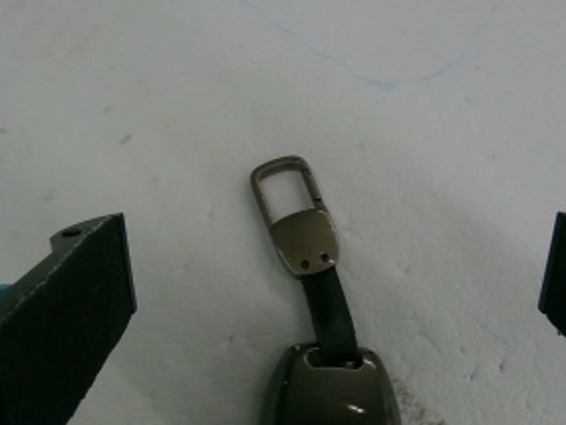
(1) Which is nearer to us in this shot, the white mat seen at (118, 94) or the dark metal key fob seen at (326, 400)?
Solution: The closer one is the dark metal key fob.
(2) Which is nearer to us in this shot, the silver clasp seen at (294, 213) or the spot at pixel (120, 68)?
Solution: The closer one is the silver clasp seen at (294, 213).
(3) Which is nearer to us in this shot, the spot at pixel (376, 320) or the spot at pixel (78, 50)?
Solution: The closer one is the spot at pixel (376, 320).
